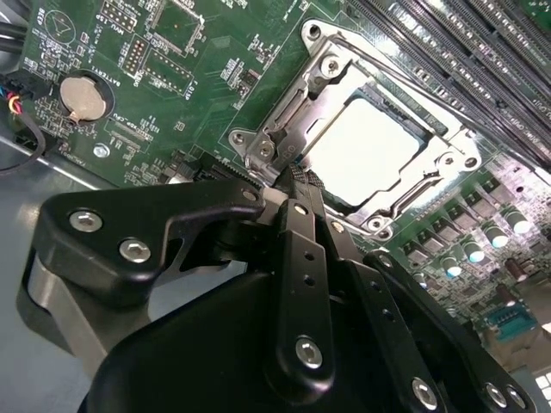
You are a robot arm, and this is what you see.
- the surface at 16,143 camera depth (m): 0.16
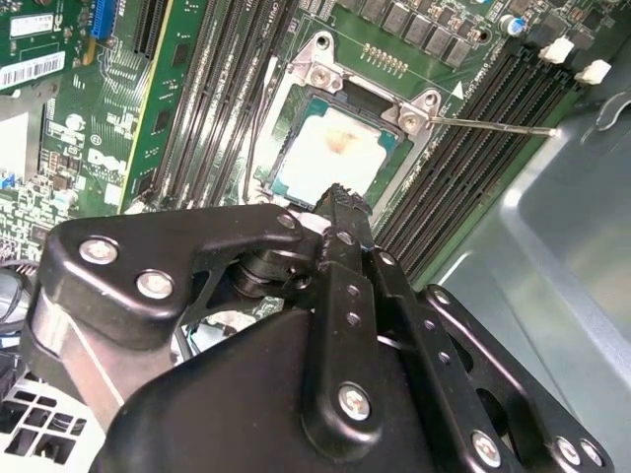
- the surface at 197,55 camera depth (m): 0.17
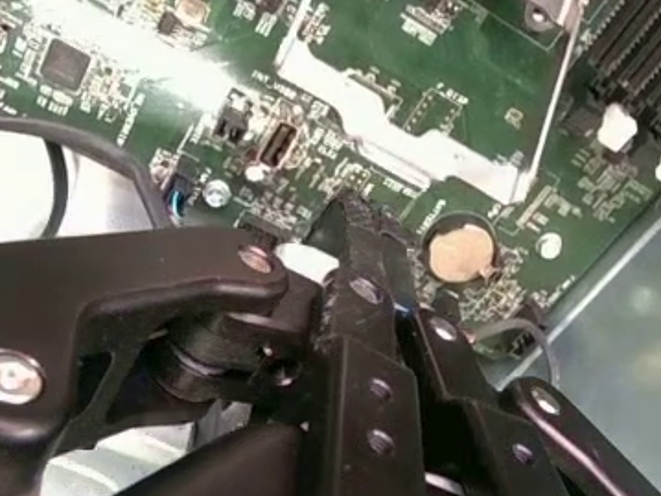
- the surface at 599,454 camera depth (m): 0.11
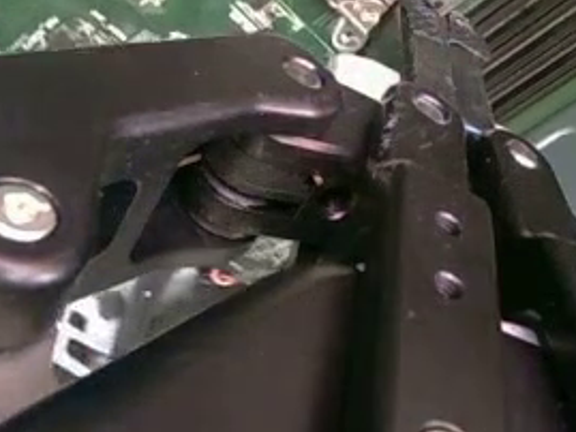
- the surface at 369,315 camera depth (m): 0.08
